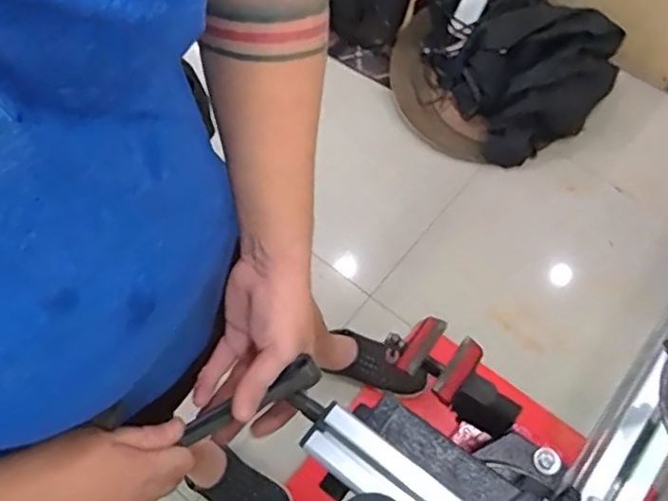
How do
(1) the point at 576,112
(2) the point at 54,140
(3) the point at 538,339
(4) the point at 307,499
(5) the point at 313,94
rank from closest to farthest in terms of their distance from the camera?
(2) the point at 54,140 → (5) the point at 313,94 → (4) the point at 307,499 → (3) the point at 538,339 → (1) the point at 576,112

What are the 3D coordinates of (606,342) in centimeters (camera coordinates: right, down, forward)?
(60.7, 20.6, 137.6)

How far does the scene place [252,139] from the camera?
1.632 feet

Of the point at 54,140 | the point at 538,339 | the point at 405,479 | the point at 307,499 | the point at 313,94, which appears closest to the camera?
the point at 54,140

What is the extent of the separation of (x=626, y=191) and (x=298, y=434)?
97.2cm

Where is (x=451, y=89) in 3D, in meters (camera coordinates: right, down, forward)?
(0.300, -0.408, 1.622)

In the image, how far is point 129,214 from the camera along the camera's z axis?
33.0 centimetres

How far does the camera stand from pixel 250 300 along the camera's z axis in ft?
1.742

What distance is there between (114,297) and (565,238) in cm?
135.1

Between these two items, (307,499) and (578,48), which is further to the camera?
(578,48)

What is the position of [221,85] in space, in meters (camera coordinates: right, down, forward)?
(-0.086, -0.125, 0.490)

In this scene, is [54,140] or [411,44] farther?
[411,44]

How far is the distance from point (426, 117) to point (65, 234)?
143.4 cm

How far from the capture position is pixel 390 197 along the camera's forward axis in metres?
1.589

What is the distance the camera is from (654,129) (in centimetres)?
159.5

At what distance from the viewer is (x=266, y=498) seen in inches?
49.13

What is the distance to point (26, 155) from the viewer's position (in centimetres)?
24.8

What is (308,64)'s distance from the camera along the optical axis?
0.463 meters

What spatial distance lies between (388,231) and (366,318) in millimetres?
244

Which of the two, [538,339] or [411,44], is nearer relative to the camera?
[538,339]

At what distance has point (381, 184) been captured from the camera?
5.259ft

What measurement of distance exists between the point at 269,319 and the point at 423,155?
118.1cm

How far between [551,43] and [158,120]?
4.567ft
